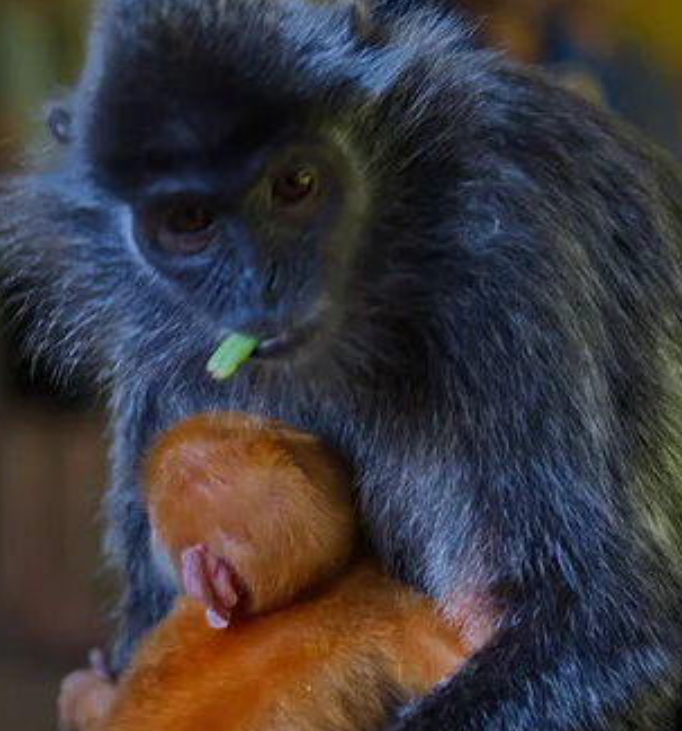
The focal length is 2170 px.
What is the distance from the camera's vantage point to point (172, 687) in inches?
62.7

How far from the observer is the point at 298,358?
181 centimetres

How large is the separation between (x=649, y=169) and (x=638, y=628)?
438mm

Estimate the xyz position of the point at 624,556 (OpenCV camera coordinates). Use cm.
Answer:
(22, 15, 170)

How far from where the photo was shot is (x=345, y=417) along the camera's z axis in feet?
6.12

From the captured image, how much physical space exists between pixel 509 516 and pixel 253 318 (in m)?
0.26

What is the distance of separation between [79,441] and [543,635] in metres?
5.32

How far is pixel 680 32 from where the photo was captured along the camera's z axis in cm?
528

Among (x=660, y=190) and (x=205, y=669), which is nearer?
(x=205, y=669)

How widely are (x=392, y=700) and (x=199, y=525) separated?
203mm

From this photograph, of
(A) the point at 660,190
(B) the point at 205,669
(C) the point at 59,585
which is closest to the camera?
(B) the point at 205,669

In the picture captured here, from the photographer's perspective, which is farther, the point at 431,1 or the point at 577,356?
the point at 431,1

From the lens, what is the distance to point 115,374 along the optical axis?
2008 millimetres

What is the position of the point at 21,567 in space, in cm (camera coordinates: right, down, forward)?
(-104, 66, 714)

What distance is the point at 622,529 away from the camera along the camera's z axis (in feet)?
5.61

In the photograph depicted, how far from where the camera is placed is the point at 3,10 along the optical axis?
6645mm

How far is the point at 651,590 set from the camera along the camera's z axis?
171cm

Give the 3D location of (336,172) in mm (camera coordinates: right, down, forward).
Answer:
(-3, -158, 1788)

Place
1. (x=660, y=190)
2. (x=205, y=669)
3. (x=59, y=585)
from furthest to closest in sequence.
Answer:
(x=59, y=585), (x=660, y=190), (x=205, y=669)

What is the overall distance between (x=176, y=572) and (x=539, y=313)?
1.18ft

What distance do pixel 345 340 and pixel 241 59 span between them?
0.26 metres

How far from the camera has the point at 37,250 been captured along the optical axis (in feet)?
6.75

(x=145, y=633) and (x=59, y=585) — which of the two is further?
(x=59, y=585)
